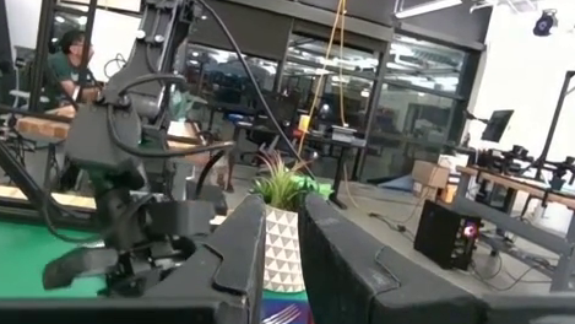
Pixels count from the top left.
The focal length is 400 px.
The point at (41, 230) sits 0.611 m from the camera.
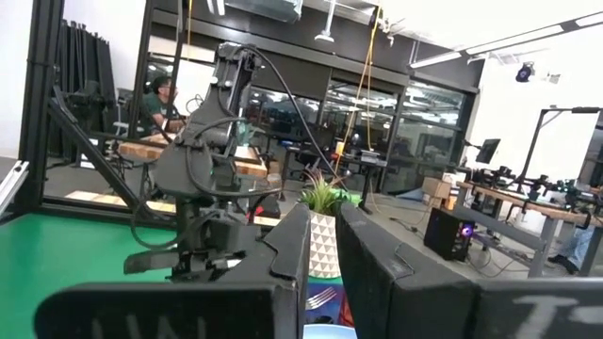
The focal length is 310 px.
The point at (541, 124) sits 3.354 m from the camera.
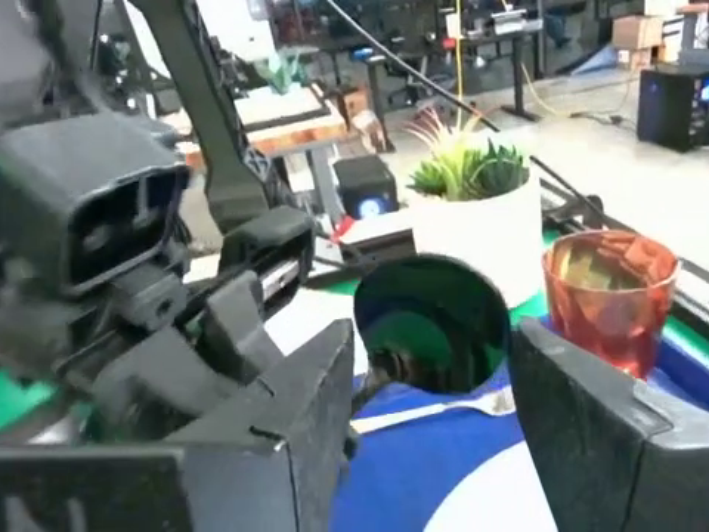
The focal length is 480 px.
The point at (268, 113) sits 1.711 m from the camera.
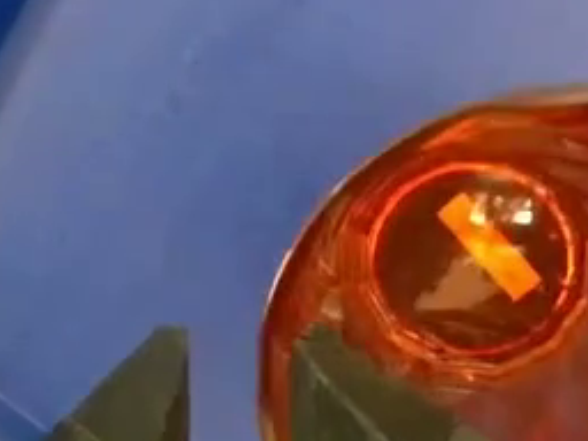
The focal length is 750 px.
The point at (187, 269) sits 0.235 m from the camera.
